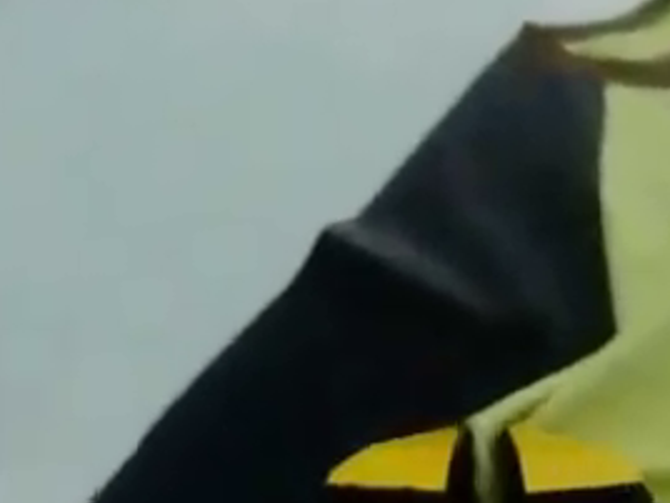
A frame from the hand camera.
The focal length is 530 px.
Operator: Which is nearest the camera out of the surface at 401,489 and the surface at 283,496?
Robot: the surface at 401,489
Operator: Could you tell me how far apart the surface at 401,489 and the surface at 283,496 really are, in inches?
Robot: 1.8 inches
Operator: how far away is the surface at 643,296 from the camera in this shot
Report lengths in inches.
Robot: 5.3 inches
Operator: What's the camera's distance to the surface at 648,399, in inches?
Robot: 4.5 inches
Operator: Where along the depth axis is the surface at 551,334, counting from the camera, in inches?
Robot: 5.4 inches
